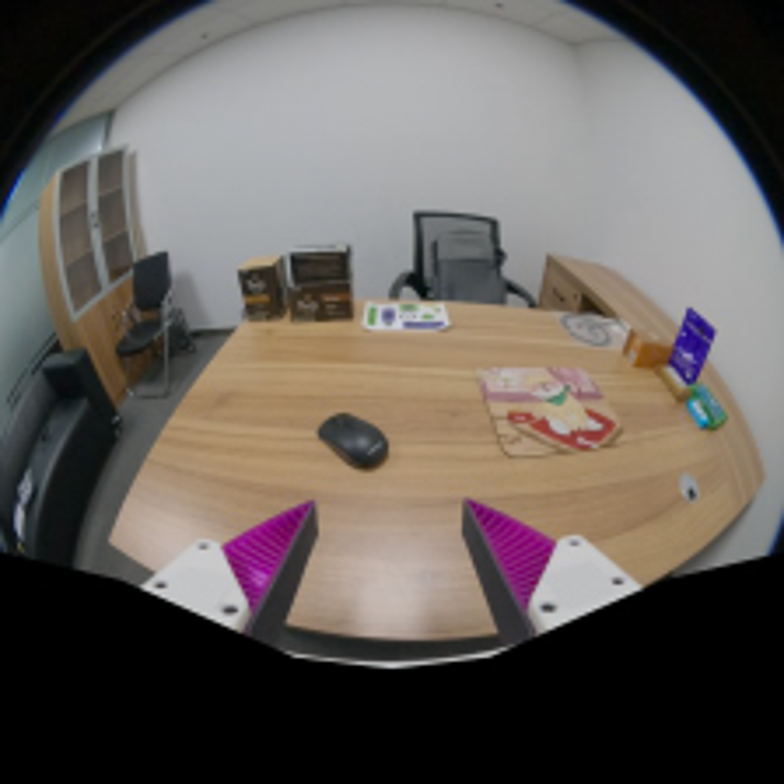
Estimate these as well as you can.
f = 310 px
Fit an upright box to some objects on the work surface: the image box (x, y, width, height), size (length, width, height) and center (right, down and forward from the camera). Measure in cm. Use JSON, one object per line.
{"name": "black computer mouse", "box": [318, 413, 70, 56], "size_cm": [10.0, 5.5, 2.9], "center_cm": [-5.3, 6.6, 41.2]}

